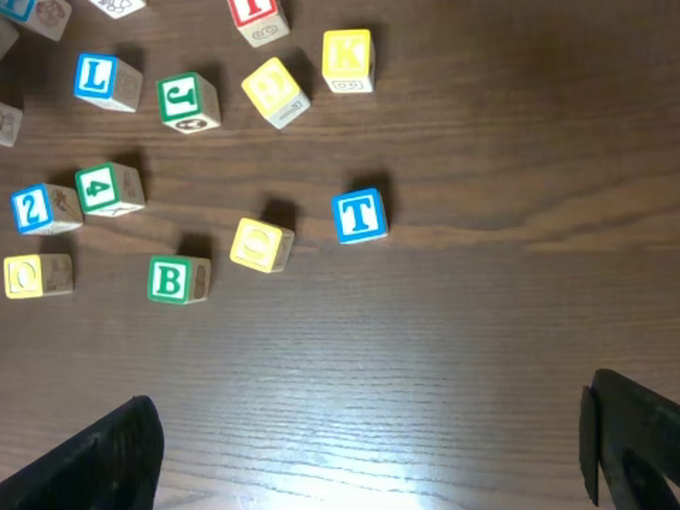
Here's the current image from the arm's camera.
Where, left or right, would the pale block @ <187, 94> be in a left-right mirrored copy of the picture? Right.
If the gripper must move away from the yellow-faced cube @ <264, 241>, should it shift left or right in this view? Right.
